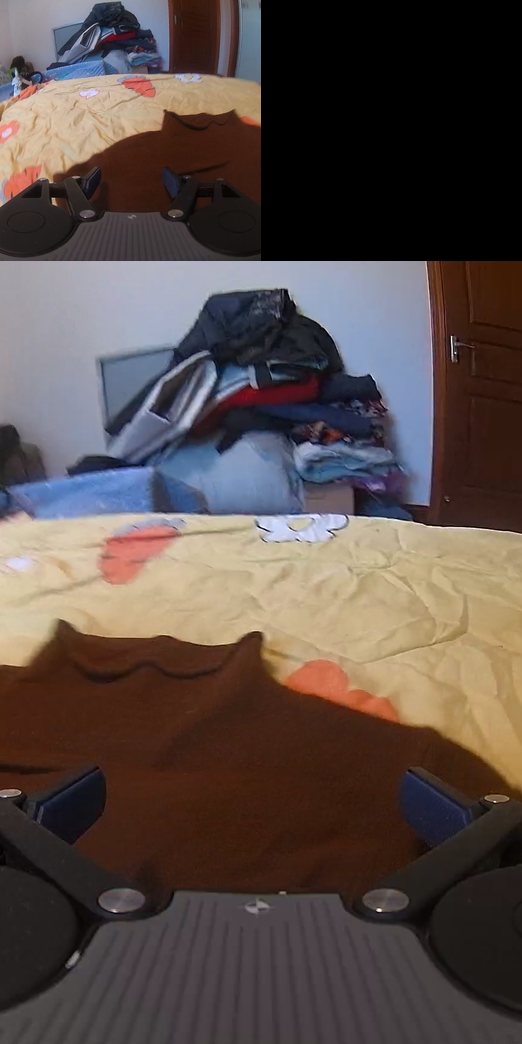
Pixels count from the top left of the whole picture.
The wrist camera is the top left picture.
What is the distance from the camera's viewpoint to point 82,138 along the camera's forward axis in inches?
8.93

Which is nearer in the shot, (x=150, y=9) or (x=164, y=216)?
(x=164, y=216)

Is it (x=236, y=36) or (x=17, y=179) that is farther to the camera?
(x=236, y=36)

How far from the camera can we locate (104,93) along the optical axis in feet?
1.162

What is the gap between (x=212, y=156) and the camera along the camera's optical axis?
0.576 ft

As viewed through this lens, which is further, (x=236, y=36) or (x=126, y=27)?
(x=126, y=27)

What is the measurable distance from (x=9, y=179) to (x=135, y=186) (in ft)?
0.615

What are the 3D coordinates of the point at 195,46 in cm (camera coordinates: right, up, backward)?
(105.9, 138.9, -202.0)

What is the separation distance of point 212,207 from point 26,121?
0.364 m

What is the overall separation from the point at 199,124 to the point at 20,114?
415 mm

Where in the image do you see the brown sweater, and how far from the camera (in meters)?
(204,152), 0.183 meters

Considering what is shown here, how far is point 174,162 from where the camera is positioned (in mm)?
176

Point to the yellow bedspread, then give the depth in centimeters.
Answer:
[74,124], 25.7 centimeters

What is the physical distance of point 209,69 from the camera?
7.270ft

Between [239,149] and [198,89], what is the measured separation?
225 mm

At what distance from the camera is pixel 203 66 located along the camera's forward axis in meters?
2.199

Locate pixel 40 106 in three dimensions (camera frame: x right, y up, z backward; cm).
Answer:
(-22.9, 6.1, -33.3)

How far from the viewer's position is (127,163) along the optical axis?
18.3 centimetres

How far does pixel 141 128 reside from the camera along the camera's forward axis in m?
0.238
